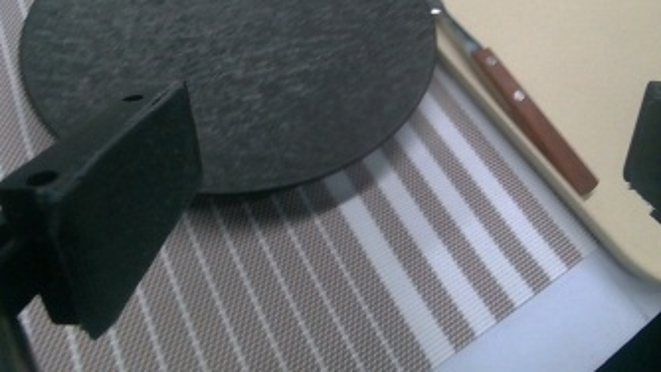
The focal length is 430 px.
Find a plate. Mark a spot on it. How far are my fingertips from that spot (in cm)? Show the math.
Where the fingertips would meet: pixel (405, 118), depth ≈ 10.8 cm
Plate: pixel (230, 44), depth ≈ 23.8 cm
Forward = object depth - fingertip depth = 23.8 - 10.8 = 13.0 cm
Right of the fingertips ≈ -9.1 cm
Down from the fingertips ≈ -4.7 cm
Total distance = sqrt(forward^2 + right^2 + down^2) = sqrt(13.0^2 + (-9.1)^2 + (-4.7)^2) = 16.5 cm
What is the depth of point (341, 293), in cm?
18.2
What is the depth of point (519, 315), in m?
0.19
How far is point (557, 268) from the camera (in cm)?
20.2
